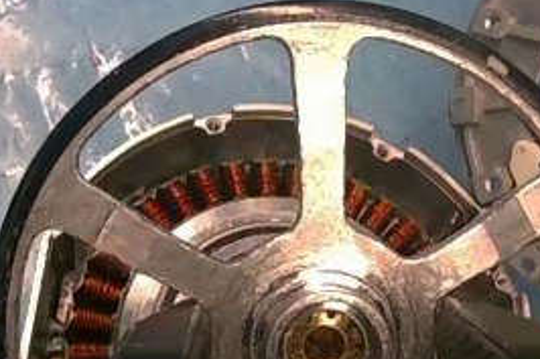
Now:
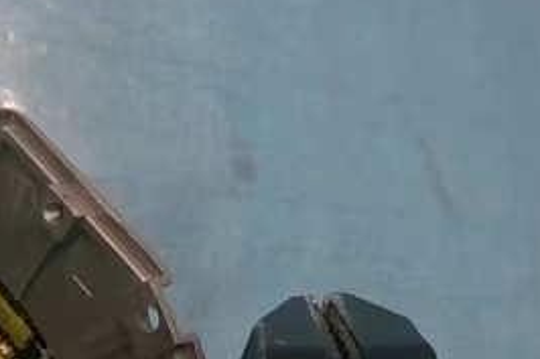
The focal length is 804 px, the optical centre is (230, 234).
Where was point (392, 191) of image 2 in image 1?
out of view
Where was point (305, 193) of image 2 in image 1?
out of view
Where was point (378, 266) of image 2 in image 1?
out of view
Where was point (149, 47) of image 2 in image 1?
out of view
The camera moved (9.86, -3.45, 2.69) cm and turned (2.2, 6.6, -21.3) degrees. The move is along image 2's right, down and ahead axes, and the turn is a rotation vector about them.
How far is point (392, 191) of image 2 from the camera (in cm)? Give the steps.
Same point in image 1: out of view, so can't triangulate
Depth by eye ≈ 24.4 cm
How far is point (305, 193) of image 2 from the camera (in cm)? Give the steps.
Same point in image 1: out of view, so can't triangulate
Depth by eye ≈ 23.2 cm
